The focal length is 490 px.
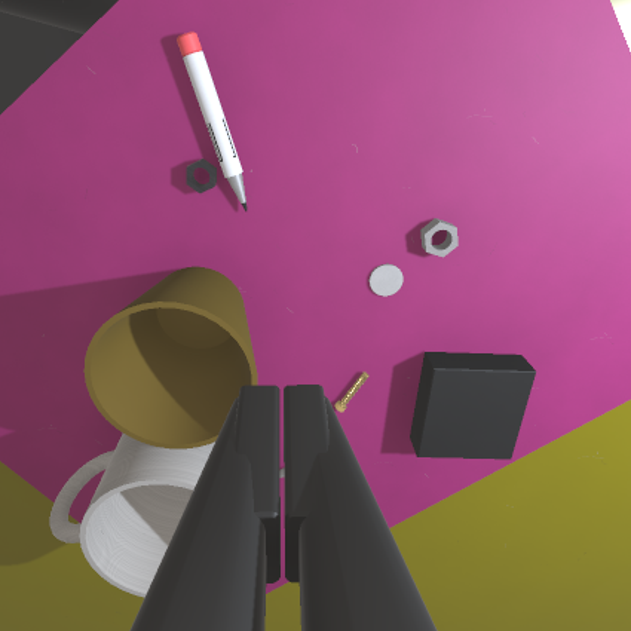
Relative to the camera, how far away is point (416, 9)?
0.26m

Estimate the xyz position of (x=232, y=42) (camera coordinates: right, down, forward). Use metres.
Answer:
(-0.044, -0.143, 0.256)

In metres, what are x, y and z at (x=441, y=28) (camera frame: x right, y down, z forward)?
(0.066, -0.150, 0.260)

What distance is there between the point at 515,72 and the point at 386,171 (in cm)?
8.4

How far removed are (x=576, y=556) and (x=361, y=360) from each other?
27.8cm

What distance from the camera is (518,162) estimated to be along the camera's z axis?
291 mm

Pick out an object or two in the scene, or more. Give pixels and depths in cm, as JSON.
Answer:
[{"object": "cup", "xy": [172, 361], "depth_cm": 30.7}, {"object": "pen", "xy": [213, 112], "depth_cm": 25.9}, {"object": "coin", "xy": [386, 279], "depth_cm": 31.5}, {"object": "nut", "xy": [195, 183], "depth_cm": 27.8}, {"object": "box", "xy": [469, 404], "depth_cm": 33.2}, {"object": "bolt", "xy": [351, 392], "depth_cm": 34.4}]

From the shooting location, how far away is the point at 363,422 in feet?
1.19

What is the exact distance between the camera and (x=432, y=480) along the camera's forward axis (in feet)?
1.28

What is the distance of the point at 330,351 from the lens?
0.34 metres

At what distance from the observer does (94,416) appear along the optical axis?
34.7cm

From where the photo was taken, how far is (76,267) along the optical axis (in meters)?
0.30

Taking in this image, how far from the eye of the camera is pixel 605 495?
40.8 centimetres
